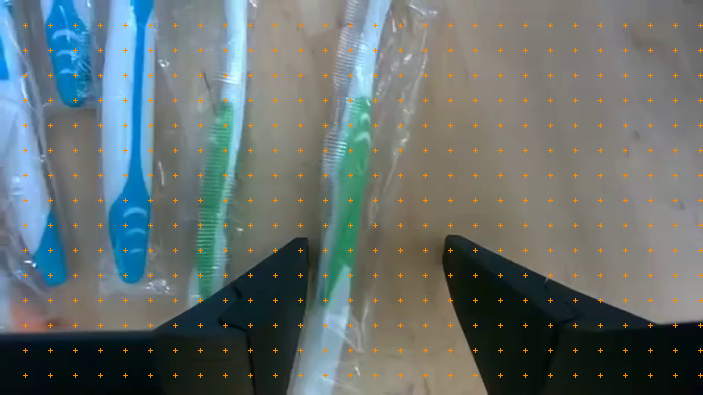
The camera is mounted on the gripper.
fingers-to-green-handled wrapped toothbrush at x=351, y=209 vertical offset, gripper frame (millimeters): up: 16
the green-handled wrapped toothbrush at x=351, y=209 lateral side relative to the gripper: left
